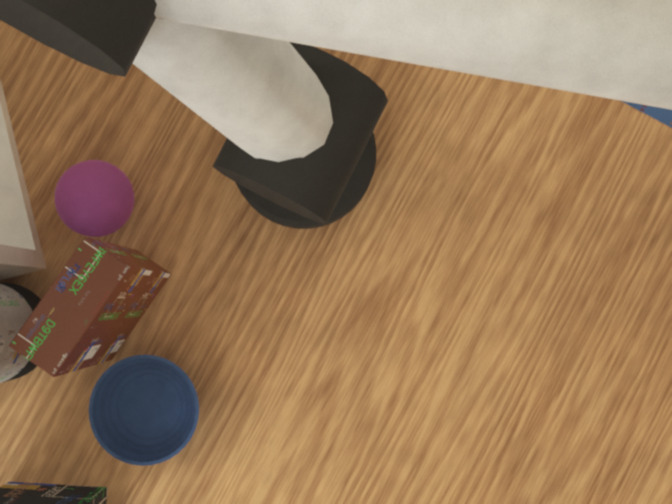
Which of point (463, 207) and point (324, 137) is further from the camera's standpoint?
point (463, 207)

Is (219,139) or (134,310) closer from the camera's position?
(134,310)

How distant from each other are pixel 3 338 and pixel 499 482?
0.44 metres

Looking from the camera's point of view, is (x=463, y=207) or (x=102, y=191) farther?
(x=463, y=207)

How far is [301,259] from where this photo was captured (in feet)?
2.45

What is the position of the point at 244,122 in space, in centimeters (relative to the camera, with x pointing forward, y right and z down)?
(51.9, -5.8, -8.2)

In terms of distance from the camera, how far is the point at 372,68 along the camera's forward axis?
29.87 inches

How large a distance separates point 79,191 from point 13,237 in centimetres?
9.5

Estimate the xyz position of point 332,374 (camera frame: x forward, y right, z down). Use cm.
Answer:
(74.3, -0.3, 11.0)

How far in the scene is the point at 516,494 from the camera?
739mm

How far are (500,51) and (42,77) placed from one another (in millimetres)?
499

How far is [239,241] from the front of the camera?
74.8 centimetres

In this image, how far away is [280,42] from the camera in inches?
19.87

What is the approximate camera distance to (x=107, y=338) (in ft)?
2.17

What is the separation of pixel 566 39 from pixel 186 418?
47.8 centimetres

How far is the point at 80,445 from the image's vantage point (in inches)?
28.95

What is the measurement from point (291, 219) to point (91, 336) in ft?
0.65

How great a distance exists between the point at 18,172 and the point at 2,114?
0.176 feet

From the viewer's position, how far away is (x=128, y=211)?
709 mm

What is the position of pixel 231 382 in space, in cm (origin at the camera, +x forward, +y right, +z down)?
(74.1, -9.4, 11.8)

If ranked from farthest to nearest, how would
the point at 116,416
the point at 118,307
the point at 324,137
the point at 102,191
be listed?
the point at 116,416 → the point at 102,191 → the point at 118,307 → the point at 324,137

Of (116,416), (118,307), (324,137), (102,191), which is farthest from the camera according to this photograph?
(116,416)

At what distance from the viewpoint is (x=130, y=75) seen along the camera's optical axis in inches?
29.70
